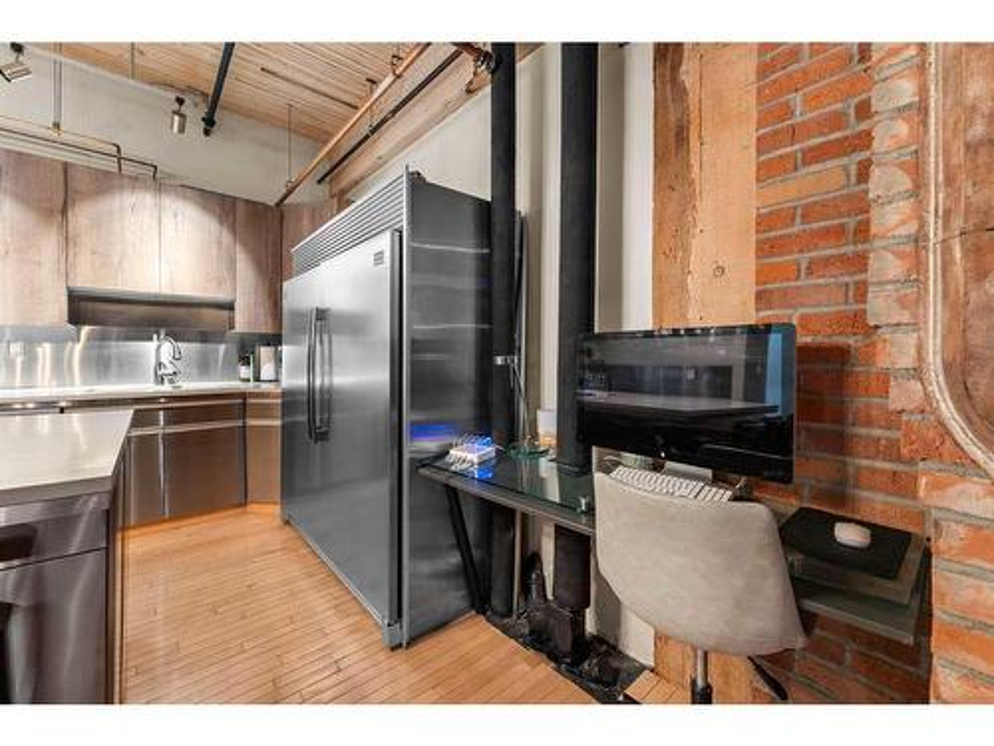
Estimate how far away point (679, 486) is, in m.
1.375
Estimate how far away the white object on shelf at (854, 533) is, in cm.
108.6
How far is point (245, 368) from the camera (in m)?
4.047
